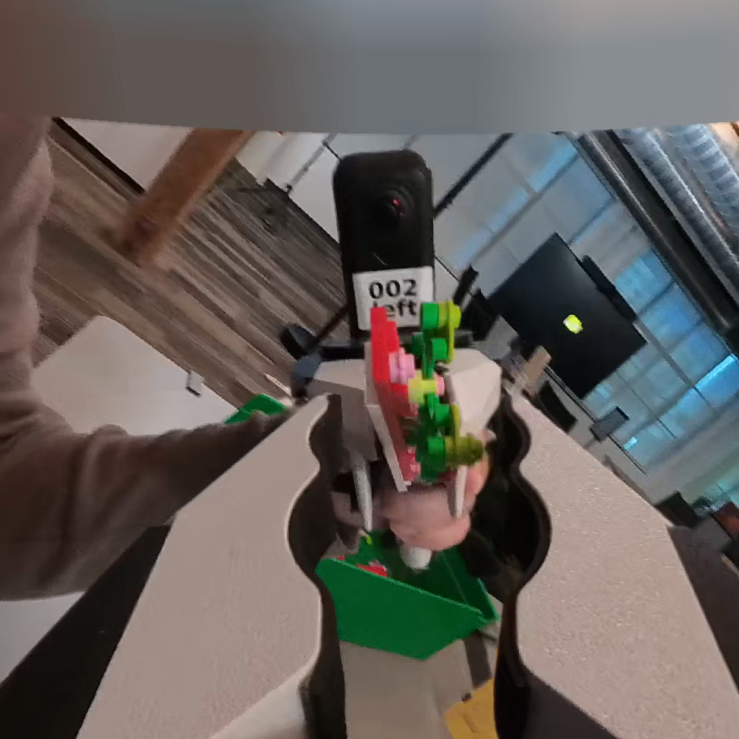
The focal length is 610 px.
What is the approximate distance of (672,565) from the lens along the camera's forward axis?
7.9cm

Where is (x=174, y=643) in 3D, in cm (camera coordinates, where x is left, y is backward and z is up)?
(2.4, -7.3, -3.5)

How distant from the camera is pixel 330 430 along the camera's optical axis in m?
0.123

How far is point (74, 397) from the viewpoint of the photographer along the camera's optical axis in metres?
0.594

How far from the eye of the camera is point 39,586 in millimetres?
330

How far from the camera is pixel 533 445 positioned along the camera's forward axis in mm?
109

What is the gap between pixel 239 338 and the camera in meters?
3.245

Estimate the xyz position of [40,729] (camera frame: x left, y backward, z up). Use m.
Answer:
(0.035, -0.064, -0.040)

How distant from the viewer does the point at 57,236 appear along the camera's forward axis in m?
2.657

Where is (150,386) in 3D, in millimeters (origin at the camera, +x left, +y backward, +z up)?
(239, -706, -32)

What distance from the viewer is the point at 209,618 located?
0.252 ft

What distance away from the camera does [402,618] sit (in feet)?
1.872
